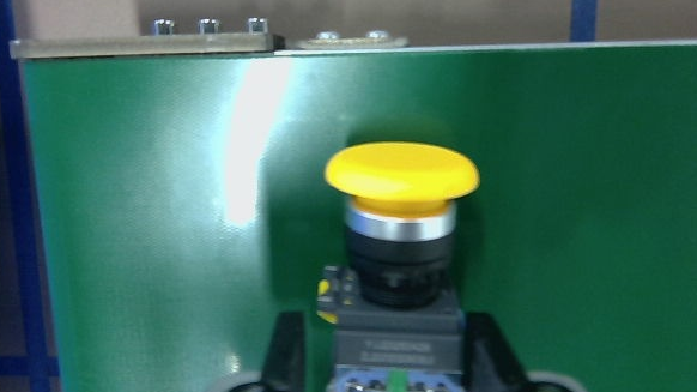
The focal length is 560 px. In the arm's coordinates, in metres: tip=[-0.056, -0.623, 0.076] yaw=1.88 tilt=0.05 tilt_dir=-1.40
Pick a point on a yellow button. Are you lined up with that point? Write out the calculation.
Yellow button: pixel (402, 212)
Spot straight below the gripper: (392, 343)
Gap right in the image ≈ 0.003 m
Gap up in the image ≈ 0.042 m
Image right, in the arm's axes = (cos(yaw), sin(yaw)) = (cos(1.88), sin(1.88)) = (-0.304, 0.953)
Image up, in the arm's axes = (-sin(yaw), cos(yaw)) = (-0.953, -0.304)
Move = gap right * image right + gap up * image up = 0.003 * (-0.304, 0.953) + 0.042 * (-0.953, -0.304) = (-0.041, -0.010) m
Target = tip + move = (-0.056, -0.623) + (-0.041, -0.010) = (-0.097, -0.633) m
Distance to move = sqrt((-0.041)^2 + (-0.010)^2) = 0.042 m
Lined up (within 0.02 m)? 0.042 >= 0.02, so no
